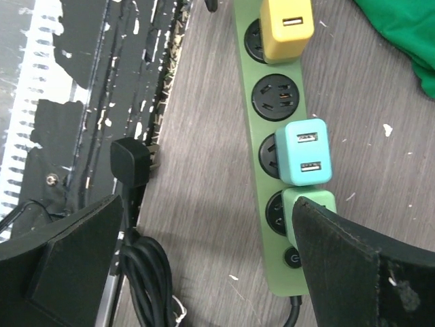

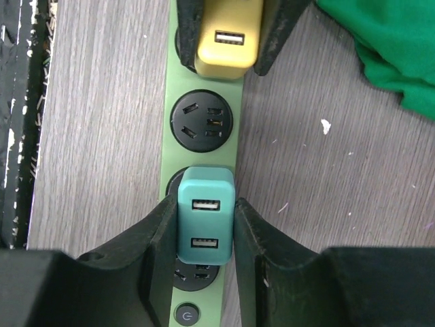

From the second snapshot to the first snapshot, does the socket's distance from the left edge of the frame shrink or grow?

grow

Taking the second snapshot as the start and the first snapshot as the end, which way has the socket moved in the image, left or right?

right

